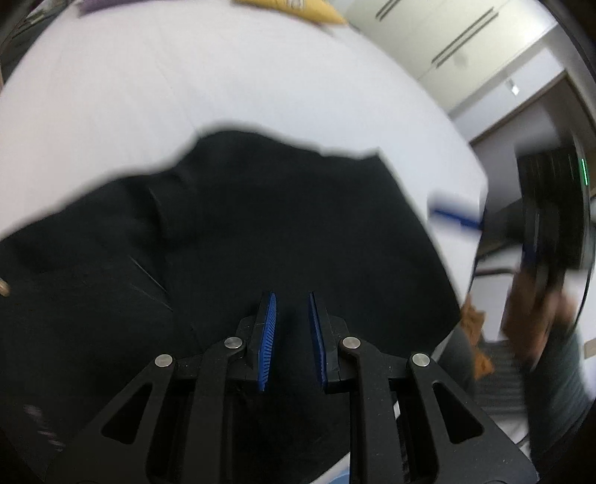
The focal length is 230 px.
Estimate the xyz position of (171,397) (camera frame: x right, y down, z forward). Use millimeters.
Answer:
(-37, 47, 53)

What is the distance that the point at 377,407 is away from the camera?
0.156 feet

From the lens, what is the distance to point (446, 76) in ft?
5.766

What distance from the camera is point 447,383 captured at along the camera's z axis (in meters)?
0.052

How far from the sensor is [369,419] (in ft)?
0.144

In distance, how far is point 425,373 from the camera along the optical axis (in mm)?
59

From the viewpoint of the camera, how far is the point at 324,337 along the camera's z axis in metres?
0.085

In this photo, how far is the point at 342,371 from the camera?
6.9cm

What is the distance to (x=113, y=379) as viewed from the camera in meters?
0.082

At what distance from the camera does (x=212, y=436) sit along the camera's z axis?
39mm
